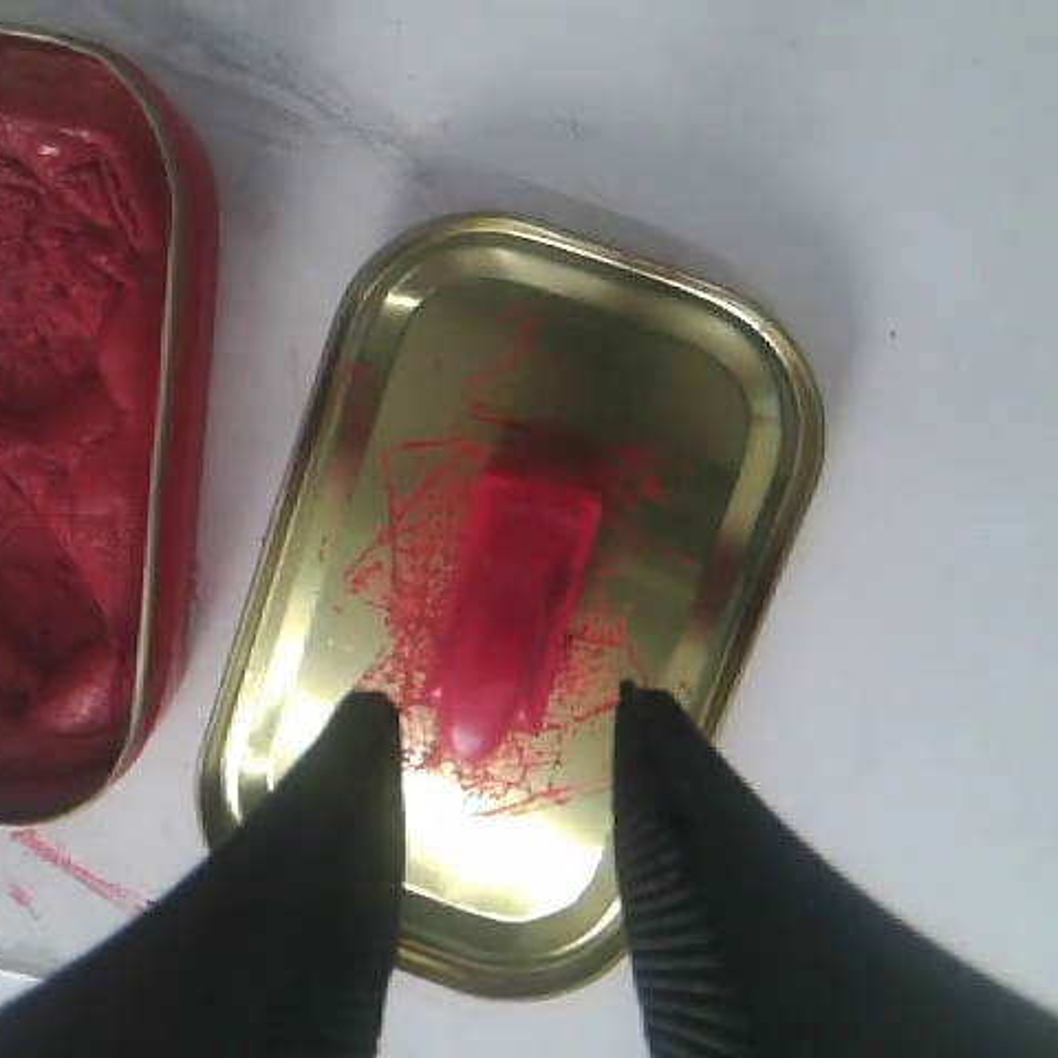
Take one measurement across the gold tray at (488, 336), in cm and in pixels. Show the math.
Actual size ≈ 8.6 cm
Edge pixels: (274, 520), (731, 691)
Size in the image = sqrt((731 - 274)^2 + (691 - 520)^2) = 488 px
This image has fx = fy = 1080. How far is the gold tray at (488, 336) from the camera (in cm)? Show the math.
Depth = focal length * actual size / size in the image = 1080 * 8.6 / 488 = 19.0 cm
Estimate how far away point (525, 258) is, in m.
0.184
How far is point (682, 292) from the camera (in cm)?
18.3
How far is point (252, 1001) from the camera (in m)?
0.065
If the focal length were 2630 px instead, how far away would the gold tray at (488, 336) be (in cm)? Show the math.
Depth = focal length * actual size / size in the image = 2630 * 8.6 / 488 = 46.3 cm
